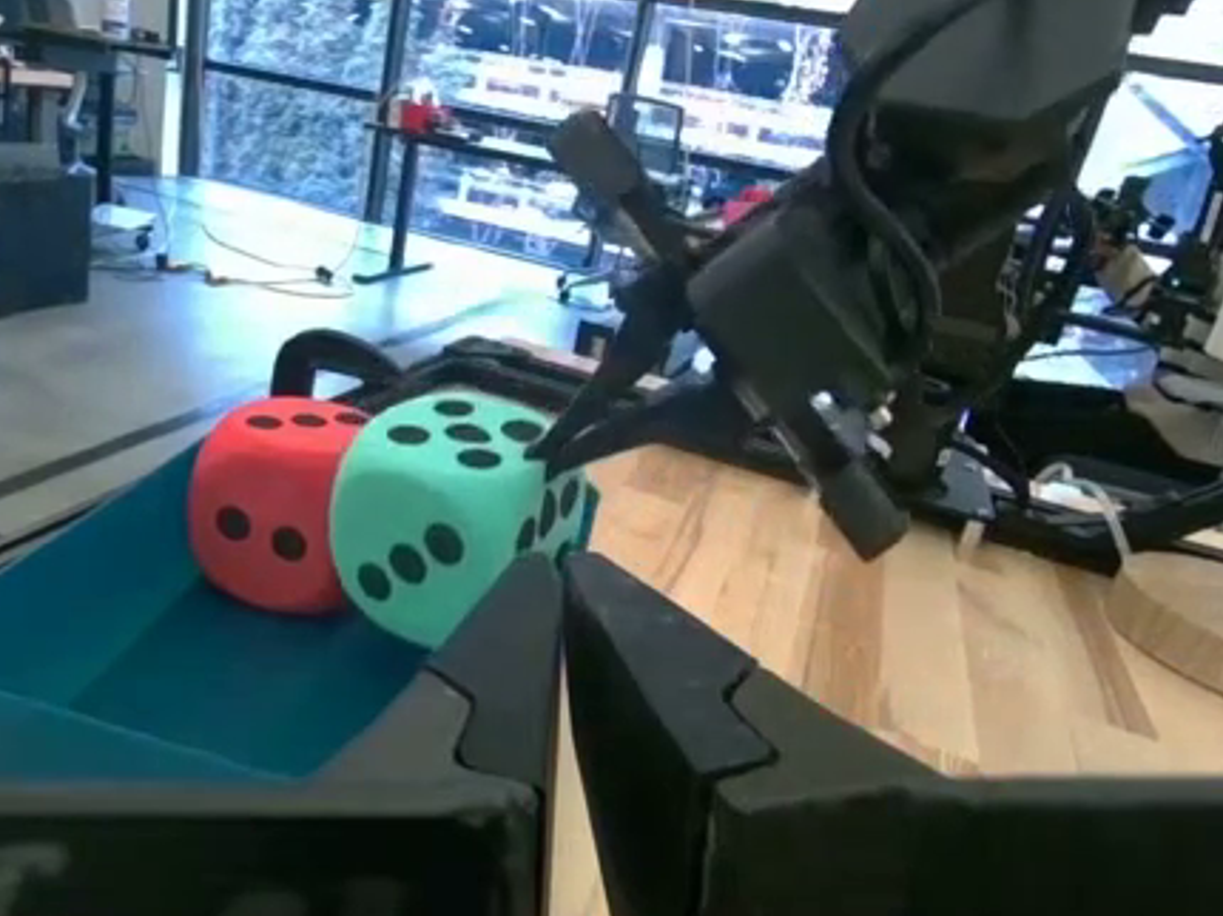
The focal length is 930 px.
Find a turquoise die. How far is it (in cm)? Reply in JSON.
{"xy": [450, 504], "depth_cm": 34.9}
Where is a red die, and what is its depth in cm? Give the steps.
Position in the image: (271, 450)
Opposite edges: (258, 606), (284, 400)
Size in pixels = √((284 - 258)² + (606 - 400)²) = 208 px
Physical size ≈ 9.6 cm
Distance = focal length × physical size / size in pixels = 930 × 9.6 / 208 = 42.9 cm
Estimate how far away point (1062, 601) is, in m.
0.579
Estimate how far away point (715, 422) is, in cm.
32.3
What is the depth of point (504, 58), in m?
4.457
